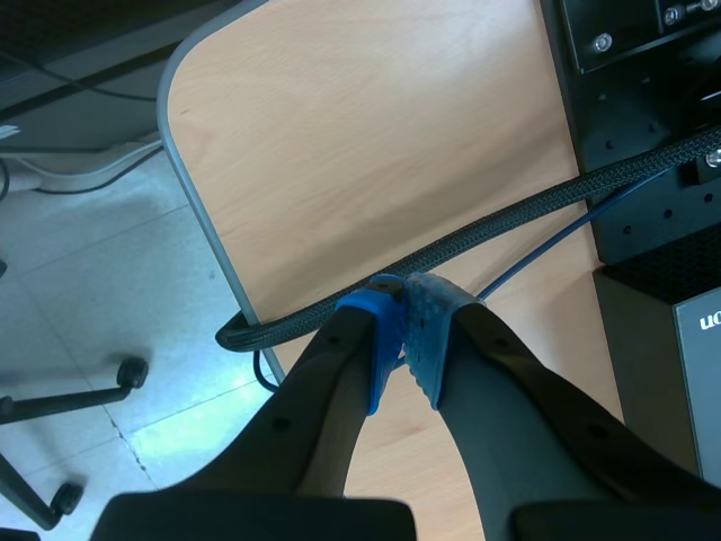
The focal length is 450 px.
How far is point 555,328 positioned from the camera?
1.046ft

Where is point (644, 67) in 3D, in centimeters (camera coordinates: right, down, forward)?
(17.3, -13.1, 27.0)

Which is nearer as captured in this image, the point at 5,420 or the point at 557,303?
the point at 557,303

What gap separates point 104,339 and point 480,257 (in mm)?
953

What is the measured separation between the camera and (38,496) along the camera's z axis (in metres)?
0.948

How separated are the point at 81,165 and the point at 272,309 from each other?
2.686 feet

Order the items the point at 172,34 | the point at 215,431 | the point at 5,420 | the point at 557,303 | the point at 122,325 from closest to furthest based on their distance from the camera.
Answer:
the point at 557,303, the point at 172,34, the point at 5,420, the point at 122,325, the point at 215,431

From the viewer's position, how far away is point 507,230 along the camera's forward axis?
0.268 meters

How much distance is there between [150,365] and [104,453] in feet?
0.855

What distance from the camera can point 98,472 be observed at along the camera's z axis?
41.58 inches

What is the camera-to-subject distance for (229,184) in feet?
0.890

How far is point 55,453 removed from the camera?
3.385ft

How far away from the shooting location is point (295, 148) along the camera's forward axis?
270mm

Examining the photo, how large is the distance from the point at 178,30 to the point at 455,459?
1.549ft

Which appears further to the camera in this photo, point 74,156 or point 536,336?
point 74,156

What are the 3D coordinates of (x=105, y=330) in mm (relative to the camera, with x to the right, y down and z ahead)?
(-572, 114, 970)

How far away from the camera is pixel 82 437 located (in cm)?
102.9
